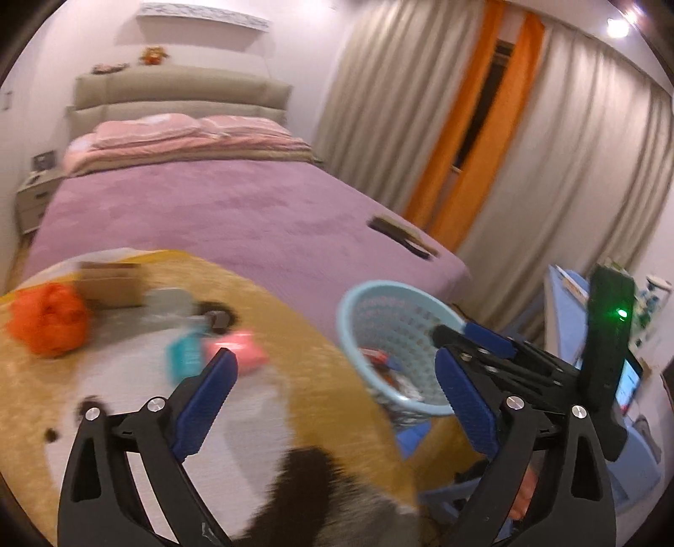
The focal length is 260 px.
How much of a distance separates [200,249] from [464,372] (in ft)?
2.380

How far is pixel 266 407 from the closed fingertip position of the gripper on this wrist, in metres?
0.133

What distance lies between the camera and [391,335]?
55.1 cm

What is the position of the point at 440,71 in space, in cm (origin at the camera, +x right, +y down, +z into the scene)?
(79.7, -160.7, 139.4)

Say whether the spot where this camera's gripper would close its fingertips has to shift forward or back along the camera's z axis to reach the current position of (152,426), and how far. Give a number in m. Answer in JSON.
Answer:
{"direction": "back", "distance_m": 0.078}

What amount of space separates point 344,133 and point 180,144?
157.0cm

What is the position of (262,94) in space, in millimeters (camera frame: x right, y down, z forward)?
(-660, -1631, 1793)

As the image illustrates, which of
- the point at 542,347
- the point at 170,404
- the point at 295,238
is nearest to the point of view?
the point at 170,404

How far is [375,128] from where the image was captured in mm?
1973

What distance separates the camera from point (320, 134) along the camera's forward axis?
8.063 ft

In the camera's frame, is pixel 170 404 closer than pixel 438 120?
Yes

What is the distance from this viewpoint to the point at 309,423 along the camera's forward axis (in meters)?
0.212

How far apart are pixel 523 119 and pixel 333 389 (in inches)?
80.47

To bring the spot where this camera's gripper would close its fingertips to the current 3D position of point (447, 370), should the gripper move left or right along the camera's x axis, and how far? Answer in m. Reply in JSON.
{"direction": "right", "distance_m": 0.047}

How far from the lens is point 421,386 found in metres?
0.508

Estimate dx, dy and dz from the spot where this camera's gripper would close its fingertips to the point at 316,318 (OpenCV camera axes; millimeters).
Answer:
(-49, 56, 469)

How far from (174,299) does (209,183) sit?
0.994 meters

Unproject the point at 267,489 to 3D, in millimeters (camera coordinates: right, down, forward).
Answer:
(-57, 169, 152)

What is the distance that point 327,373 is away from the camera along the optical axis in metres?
0.261

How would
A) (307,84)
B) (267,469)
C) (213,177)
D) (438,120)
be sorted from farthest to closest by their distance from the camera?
(307,84)
(438,120)
(213,177)
(267,469)

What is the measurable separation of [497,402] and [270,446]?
191 millimetres

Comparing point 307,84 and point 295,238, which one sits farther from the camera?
point 307,84

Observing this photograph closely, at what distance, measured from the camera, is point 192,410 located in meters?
0.069

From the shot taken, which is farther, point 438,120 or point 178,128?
point 438,120

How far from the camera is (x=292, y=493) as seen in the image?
0.509 feet

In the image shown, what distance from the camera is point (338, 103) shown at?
7.114 feet

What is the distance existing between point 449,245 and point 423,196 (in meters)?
0.432
